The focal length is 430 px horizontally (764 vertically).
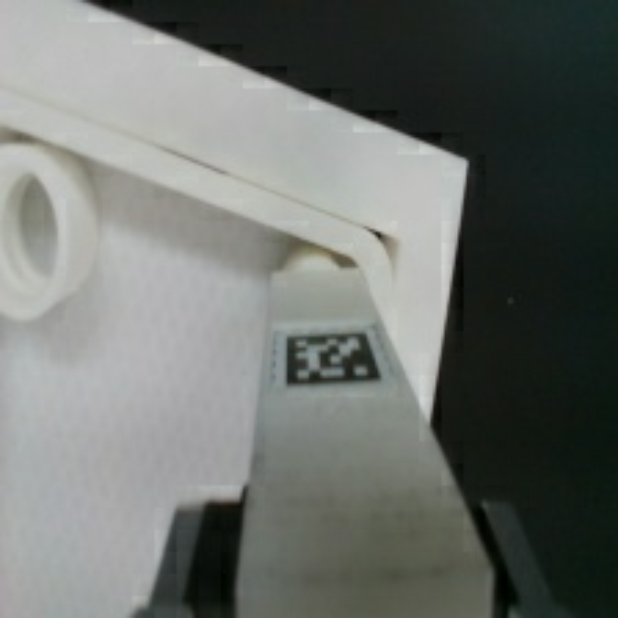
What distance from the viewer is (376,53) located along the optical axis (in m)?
0.176

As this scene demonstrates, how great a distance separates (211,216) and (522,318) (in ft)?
0.449

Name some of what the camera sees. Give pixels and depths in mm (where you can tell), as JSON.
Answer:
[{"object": "round socket", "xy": [34, 235], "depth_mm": 168}, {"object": "tagged leg post", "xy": [346, 415]}, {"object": "panel", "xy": [166, 360], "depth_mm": 180}]

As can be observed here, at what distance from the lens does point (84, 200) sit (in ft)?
0.520

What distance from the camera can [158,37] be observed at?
14.2cm

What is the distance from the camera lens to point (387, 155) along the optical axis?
0.153m

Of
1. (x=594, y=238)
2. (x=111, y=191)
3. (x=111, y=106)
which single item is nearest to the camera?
(x=111, y=106)

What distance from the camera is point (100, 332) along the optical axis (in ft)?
0.578

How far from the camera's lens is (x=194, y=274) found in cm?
17.7

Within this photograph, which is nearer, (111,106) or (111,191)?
(111,106)

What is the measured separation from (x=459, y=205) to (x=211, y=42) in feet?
0.331

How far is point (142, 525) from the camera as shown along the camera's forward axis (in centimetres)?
18.6

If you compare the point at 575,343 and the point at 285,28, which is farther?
the point at 575,343

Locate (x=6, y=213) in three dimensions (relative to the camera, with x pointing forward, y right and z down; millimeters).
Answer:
(156, -110, -18)

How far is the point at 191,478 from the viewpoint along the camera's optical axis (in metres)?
0.186

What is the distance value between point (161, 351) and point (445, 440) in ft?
0.410

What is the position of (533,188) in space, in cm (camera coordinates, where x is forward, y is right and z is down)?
(18.7, 9.4, -2.8)

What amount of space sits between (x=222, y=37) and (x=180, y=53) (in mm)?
32
